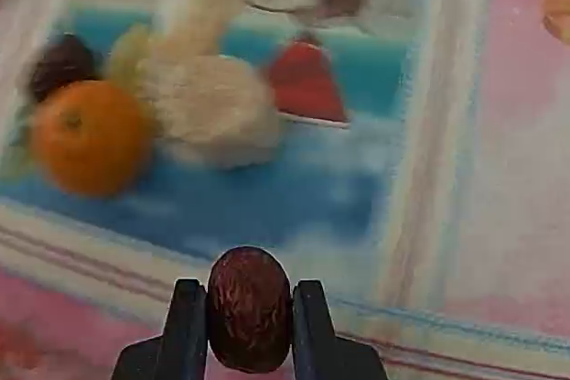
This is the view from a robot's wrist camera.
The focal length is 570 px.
### Scanning the image right to left, which of the orange at (89,132) or the brown round fruit at (246,309) would the arm reach last? Return JSON.
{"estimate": "the orange"}

### Should a rope on the orange at (89,132) be pulled rightwards to centre it in the frame? Return JSON.
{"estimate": "yes"}

